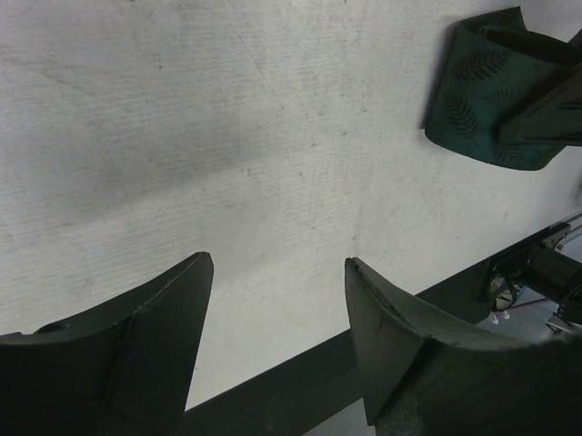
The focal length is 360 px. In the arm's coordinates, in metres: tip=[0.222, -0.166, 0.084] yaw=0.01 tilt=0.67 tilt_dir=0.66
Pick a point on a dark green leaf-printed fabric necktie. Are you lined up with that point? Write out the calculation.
Dark green leaf-printed fabric necktie: at (502, 70)
Going straight down, the gripper lands at: (213, 200)
Offset right in the image ≈ 0.173 m
Offset up in the image ≈ 0.064 m
Image right, in the arm's axes = (cos(yaw), sin(yaw)) = (cos(0.01), sin(0.01)) = (1.000, 0.010)
Image up, in the arm's axes = (-sin(yaw), cos(yaw)) = (-0.010, 1.000)
Move = offset right × image right + offset up × image up = 0.173 × (1.000, 0.010) + 0.064 × (-0.010, 1.000) = (0.172, 0.066) m
Goal = tip + move = (0.222, -0.166) + (0.172, 0.066) = (0.394, -0.100) m
Length of the move = √(0.172² + 0.066²) = 0.184 m
Lined up (within 0.02 m)? 0.184 ≥ 0.02, so no
